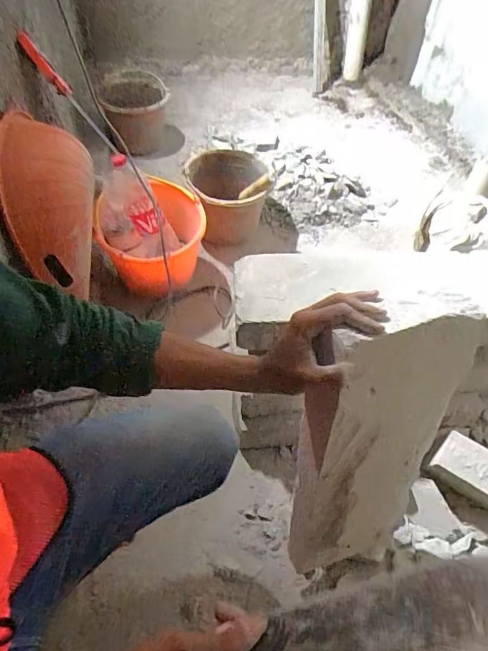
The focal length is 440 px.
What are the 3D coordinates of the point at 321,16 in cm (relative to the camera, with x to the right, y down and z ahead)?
(32.6, -129.7, 186.4)

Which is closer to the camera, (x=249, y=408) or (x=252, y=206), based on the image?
(x=249, y=408)

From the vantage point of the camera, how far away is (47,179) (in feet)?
2.799

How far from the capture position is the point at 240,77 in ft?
6.876

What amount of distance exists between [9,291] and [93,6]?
188.6 centimetres

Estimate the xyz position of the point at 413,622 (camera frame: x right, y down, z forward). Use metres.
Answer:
(0.119, 0.209, 0.312)

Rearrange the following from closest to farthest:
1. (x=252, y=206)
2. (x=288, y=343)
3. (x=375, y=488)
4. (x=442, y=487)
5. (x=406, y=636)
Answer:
(x=406, y=636)
(x=288, y=343)
(x=375, y=488)
(x=442, y=487)
(x=252, y=206)

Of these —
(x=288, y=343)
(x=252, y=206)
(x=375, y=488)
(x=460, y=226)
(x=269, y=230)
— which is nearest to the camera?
(x=288, y=343)

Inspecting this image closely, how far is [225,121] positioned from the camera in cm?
184.7

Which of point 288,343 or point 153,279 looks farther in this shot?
point 153,279

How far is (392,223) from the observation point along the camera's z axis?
4.836 ft

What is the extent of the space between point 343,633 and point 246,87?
216.8 centimetres

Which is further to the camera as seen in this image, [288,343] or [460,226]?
[460,226]

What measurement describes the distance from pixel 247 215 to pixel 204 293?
0.253 m

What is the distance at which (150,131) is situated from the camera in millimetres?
1627

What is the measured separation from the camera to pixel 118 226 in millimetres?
1132

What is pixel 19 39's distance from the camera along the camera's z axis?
1074mm

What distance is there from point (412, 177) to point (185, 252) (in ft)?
3.249

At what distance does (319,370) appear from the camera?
18.31 inches

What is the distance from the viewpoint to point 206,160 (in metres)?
1.323

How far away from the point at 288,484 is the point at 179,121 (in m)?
1.580

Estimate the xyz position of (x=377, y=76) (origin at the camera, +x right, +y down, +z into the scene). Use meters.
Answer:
(0.622, -1.158, 2.064)

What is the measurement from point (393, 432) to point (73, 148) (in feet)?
2.674
